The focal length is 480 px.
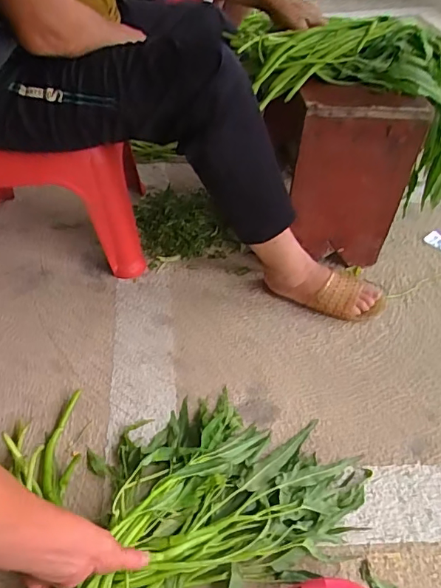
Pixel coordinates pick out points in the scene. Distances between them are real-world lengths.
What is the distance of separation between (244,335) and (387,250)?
1.199ft

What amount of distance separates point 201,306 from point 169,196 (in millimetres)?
402

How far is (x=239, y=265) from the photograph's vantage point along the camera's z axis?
1.013 metres

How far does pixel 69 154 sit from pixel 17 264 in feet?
1.248

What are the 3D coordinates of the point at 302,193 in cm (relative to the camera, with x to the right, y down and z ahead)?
(15.2, -18.6, 92.2)

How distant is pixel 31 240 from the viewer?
1155 mm

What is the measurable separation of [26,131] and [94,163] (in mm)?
117

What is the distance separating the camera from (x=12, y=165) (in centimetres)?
84.6

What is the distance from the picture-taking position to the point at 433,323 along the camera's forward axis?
869mm

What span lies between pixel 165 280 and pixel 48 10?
1.670 ft

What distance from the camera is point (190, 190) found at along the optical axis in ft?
4.092

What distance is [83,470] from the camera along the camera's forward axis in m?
0.692

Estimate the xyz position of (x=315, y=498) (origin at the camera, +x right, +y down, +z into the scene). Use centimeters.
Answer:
(12.6, 27.4, 62.3)

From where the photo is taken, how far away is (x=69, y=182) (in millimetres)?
882

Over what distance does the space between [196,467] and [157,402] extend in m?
0.168

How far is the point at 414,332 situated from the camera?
857mm

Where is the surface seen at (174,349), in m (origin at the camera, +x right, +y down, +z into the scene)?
(-0.084, 0.102, 0.866)

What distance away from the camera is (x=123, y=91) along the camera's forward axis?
0.747m

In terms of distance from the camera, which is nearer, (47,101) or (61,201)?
(47,101)

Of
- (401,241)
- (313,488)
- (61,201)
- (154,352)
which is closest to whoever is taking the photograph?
(313,488)

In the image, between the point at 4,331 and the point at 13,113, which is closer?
the point at 13,113

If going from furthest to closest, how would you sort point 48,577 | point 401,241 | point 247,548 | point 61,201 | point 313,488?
1. point 61,201
2. point 401,241
3. point 313,488
4. point 247,548
5. point 48,577

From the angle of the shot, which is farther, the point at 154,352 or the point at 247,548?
the point at 154,352
